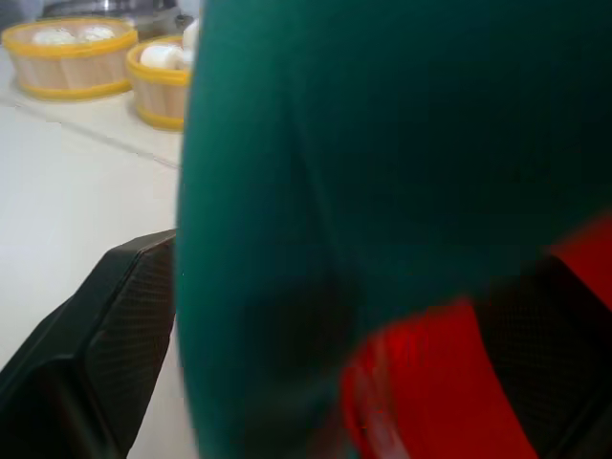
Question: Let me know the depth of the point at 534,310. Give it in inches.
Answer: Estimated at 2.6 in.

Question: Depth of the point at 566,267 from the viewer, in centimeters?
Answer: It's about 6.8 cm away.

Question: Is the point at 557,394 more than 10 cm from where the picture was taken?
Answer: No

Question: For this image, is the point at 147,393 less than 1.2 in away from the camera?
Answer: No

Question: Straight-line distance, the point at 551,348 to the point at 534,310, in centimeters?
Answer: roughly 0.7 cm

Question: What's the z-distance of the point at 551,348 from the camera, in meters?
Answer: Somewhere near 0.063 m.

